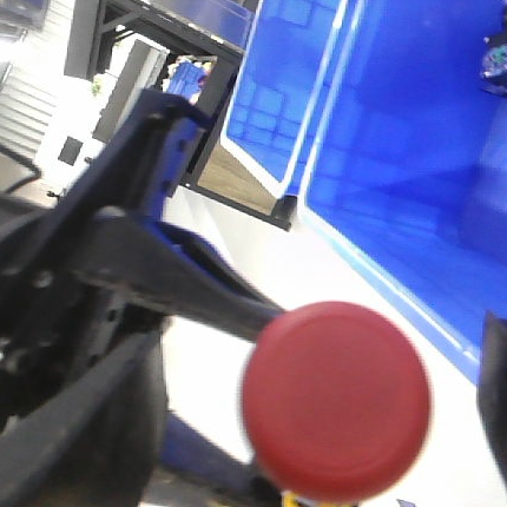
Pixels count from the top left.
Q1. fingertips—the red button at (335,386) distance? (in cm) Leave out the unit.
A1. 0.5

